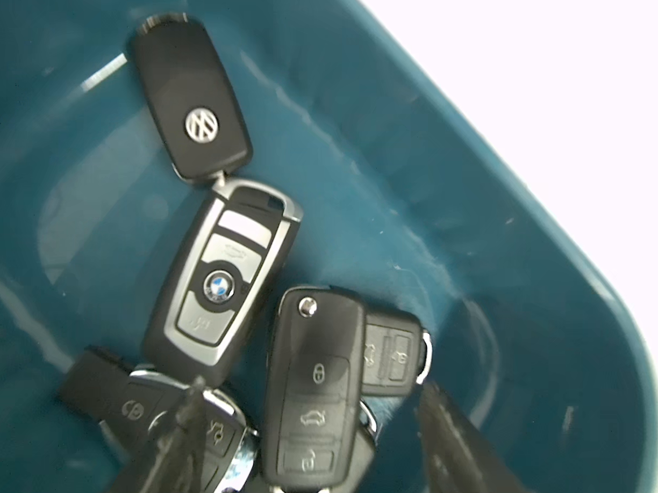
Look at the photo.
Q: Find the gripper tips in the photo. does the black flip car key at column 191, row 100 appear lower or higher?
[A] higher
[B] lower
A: A
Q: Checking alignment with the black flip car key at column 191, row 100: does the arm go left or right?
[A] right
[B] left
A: B
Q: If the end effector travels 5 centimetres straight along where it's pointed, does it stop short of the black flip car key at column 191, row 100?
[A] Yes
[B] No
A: A
